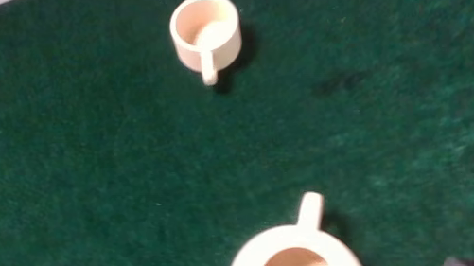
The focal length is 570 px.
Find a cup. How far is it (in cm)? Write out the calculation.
Location: (203, 25)
Endpoints: (178, 6), (235, 58)
Apparent span = sqrt((235 - 178)^2 + (58 - 6)^2) = 77 px
True span ≈ 5.9 cm
Depth = focal length * true span / apparent span = 570 * 5.9 / 77 = 43.7 cm
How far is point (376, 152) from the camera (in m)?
0.408
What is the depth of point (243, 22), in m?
0.470
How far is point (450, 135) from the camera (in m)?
0.403
